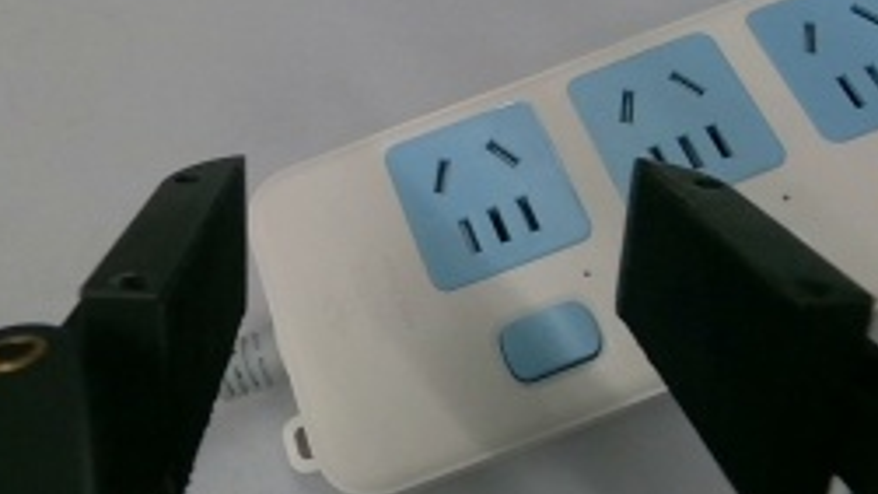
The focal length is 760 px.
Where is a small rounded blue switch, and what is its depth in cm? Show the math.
Position in the image: (554, 348)
Opposite edges: (504, 360), (594, 321)
Apparent span = sqrt((594 - 504)**2 + (360 - 321)**2) = 98 px
True span ~ 1.9 cm
Depth = focal length * true span / apparent span = 760 * 1.9 / 98 = 14.7 cm
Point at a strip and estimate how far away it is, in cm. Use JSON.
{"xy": [355, 299], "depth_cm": 15.4}
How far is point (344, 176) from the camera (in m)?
0.164
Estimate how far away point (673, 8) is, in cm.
20.0
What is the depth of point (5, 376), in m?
0.065
